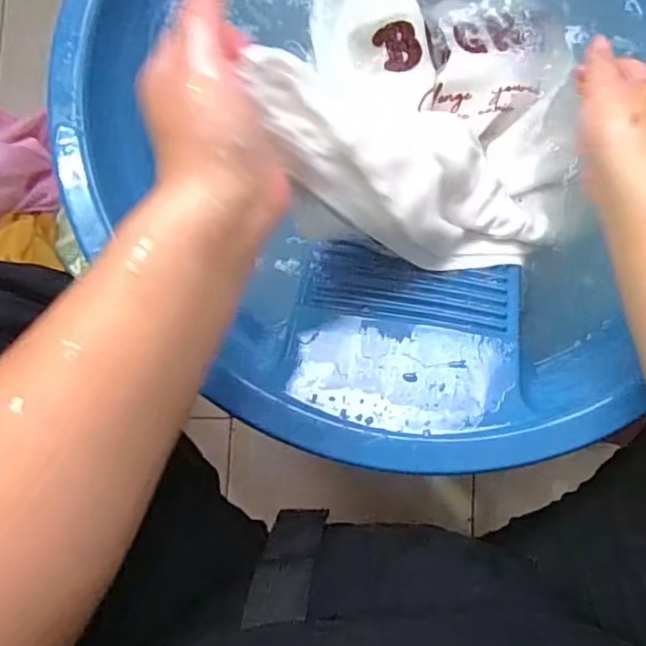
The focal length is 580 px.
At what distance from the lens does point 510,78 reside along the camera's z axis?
41.3cm

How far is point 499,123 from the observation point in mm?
417

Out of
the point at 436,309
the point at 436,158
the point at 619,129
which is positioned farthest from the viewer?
the point at 436,309

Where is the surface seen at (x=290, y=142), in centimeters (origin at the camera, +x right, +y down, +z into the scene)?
(-1.5, -9.2, 29.5)

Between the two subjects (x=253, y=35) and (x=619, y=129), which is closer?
(x=619, y=129)

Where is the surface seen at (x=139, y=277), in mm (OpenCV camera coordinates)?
(-74, -20, 258)

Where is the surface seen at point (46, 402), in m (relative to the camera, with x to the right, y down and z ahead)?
(-0.104, 0.029, 0.251)

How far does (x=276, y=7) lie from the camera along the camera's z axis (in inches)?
16.54

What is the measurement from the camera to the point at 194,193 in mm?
258

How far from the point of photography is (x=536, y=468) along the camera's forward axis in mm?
733

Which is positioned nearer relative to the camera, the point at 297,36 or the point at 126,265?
the point at 126,265

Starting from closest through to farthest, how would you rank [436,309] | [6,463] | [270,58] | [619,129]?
1. [6,463]
2. [270,58]
3. [619,129]
4. [436,309]

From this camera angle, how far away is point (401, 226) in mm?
350

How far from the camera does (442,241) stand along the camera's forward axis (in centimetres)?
38.8

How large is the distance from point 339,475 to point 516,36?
553mm

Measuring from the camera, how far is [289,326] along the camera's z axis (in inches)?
15.61

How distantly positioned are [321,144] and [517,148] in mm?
192

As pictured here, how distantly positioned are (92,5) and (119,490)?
1.001ft

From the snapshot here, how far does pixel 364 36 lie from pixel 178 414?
0.999ft

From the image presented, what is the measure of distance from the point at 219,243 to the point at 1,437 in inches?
4.32

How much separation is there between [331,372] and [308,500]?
1.360 ft

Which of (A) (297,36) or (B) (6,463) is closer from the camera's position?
(B) (6,463)

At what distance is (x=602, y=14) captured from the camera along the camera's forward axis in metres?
0.407
